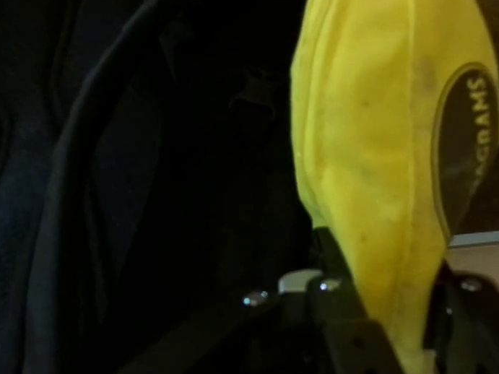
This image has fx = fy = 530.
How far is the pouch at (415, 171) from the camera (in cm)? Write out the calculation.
Actual size ≈ 4.8 cm
Edge pixels: (295, 171), (487, 171)
Apparent size = 487 - 295 = 192 px
Distance from the camera = focal length × actual size / apparent size = 530 × 4.8 / 192 = 13.2 cm
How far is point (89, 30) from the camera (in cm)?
34.2
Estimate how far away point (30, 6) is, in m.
0.350
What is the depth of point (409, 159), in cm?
12.8
